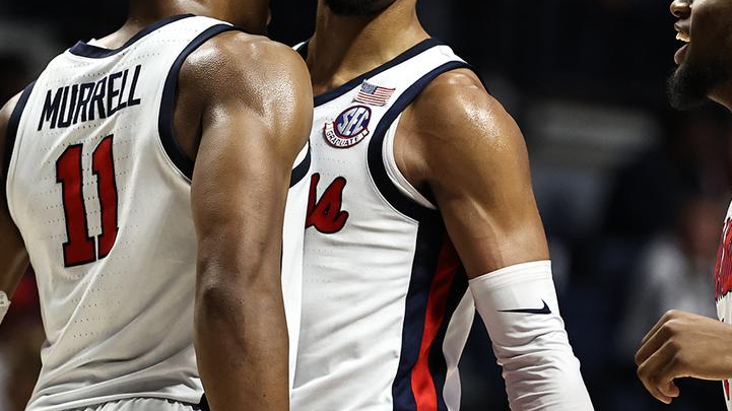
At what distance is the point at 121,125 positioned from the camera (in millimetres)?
6605

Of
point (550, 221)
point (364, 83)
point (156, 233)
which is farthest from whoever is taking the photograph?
point (550, 221)

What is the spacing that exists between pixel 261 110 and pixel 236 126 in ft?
0.22

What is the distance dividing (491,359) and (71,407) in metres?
13.1

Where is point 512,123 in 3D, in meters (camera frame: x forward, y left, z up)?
(7.60, -0.31, 0.17)

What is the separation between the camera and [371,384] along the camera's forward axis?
7432mm

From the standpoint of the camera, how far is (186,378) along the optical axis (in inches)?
256

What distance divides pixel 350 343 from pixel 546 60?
14123mm

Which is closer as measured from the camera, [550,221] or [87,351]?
[87,351]

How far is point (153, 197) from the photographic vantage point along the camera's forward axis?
6.48 metres

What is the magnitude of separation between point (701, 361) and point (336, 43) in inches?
78.2

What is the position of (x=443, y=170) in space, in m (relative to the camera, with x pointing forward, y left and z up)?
(7.50, -0.16, 0.07)

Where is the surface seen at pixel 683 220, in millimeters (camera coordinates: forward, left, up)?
(19439, -1712, -82)

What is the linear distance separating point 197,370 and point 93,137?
0.58m

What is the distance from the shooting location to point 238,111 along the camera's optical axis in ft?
20.5

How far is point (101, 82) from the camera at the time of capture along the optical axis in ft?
22.3

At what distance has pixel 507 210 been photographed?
291 inches

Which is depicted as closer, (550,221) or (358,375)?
(358,375)

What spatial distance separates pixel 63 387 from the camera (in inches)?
267

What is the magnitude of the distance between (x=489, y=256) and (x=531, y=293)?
12 cm

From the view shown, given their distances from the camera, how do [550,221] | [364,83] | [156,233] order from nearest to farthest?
[156,233]
[364,83]
[550,221]

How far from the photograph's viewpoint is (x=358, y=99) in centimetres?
777
